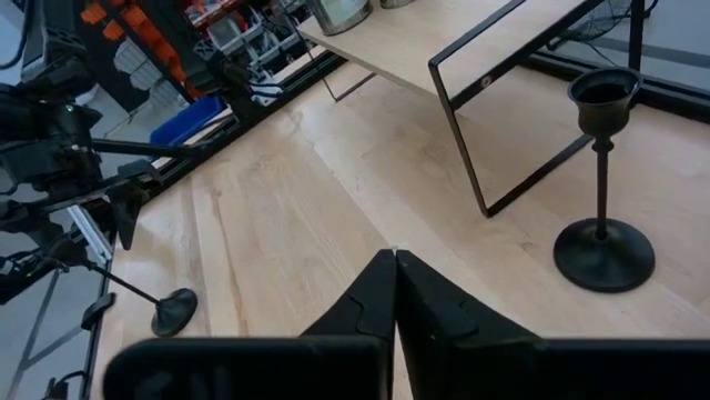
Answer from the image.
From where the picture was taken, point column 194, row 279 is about 20 inches away.
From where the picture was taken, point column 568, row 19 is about 11 inches away.
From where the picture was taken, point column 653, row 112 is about 14 inches away.
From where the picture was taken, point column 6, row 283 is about 29 inches away.
